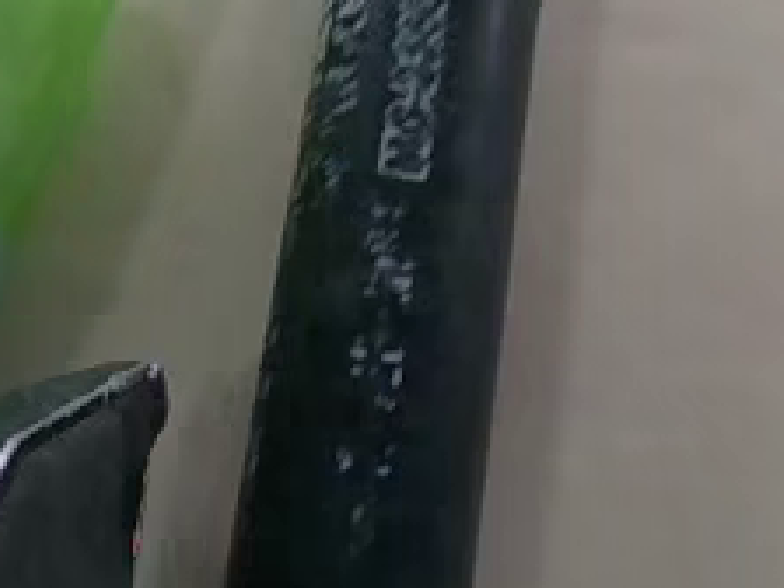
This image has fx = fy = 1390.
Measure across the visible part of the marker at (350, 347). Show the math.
Actual span: about 1.8 cm
Opposite edges: (267, 338), (493, 364)
Span in pixels = sqrt((493 - 267)^2 + (364 - 338)^2) = 227 px
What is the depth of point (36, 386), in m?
0.093
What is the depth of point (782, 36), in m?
0.126
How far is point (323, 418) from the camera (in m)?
0.106
